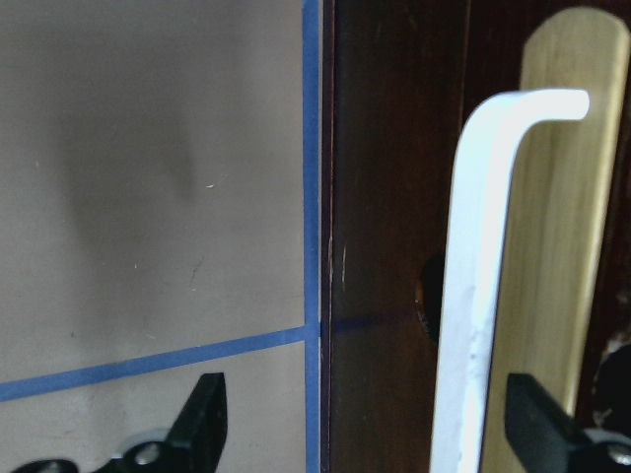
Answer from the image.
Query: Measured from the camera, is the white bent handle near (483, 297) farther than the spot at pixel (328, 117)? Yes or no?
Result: No.
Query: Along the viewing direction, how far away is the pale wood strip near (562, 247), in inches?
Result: 5.0 in.
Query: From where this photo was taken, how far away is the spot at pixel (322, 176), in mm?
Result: 265 mm.
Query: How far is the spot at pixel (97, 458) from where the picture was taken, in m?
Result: 0.259 m.
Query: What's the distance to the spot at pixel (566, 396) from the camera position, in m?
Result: 0.131 m.
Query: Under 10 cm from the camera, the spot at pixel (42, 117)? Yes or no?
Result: No.
